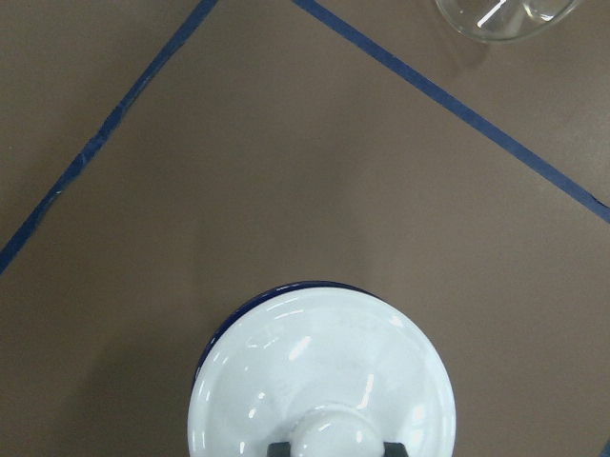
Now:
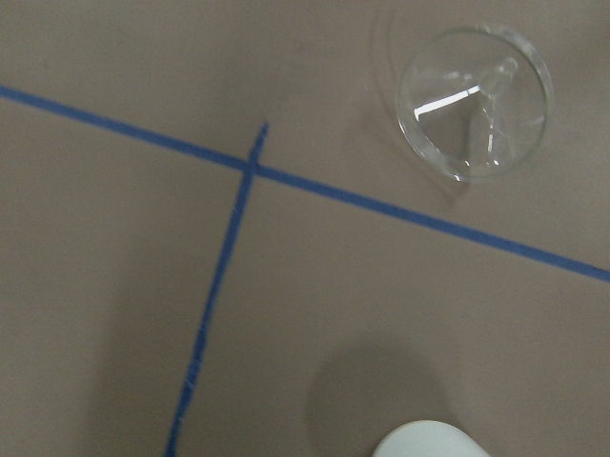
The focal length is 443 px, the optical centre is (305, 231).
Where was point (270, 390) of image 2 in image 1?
[174, 202]
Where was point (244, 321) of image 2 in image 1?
[173, 117]
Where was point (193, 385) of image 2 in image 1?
[89, 164]
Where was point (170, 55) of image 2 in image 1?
out of view
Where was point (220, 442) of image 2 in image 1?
[97, 238]
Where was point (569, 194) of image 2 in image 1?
[593, 109]
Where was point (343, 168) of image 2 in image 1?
out of view
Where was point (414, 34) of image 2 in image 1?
out of view
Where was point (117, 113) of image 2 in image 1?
out of view
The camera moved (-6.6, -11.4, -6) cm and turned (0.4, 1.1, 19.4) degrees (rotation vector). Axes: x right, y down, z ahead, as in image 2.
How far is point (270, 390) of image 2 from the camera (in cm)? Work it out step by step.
Same point in image 1: (174, 202)
Lens distortion: small
Corrected for the turn = (174, 202) rotated by (-0.4, -1.1, -19.4) degrees = (163, 252)
Parallax in y = 252 − 390 = -138 px
Pixels from centre = 252 − 231 = 21 px
Depth = (focal length × move down − pixels from centre × move ahead) / parallax = (443 × (-11.4) − 21 × (-6)) / (-138) = (-5050.2 − (-126)) / (-138) = -4924.2 / (-138) = 35.7 cm
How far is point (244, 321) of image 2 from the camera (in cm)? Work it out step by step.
Same point in image 1: (173, 117)
Lens distortion: small
Corrected for the turn = (173, 117) rotated by (-0.4, -1.1, -19.4) degrees = (134, 171)
Parallax in y = 171 − 321 = -150 px
Pixels from centre = 171 − 231 = -60 px
Depth = (focal length × move down − pixels from centre × move ahead) / parallax = (443 × (-11.4) − (-60) × (-6)) / (-150) = (-5050.2 − 360) / (-150) = -5410.2 / (-150) = 36.1 cm
